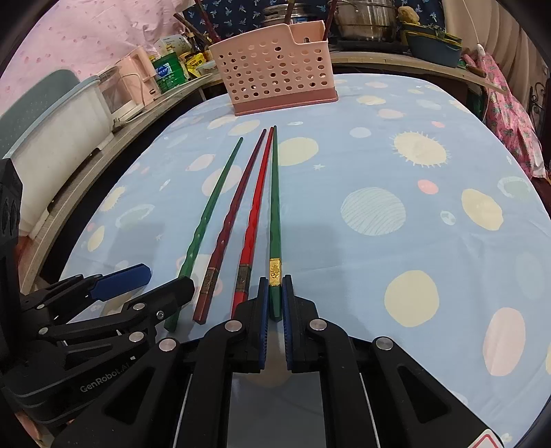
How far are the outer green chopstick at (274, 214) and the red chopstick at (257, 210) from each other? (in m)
0.016 m
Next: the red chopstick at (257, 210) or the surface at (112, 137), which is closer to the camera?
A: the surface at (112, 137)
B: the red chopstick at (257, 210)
B: the red chopstick at (257, 210)
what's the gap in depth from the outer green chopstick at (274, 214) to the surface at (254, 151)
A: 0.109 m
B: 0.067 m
B: 0.067 m
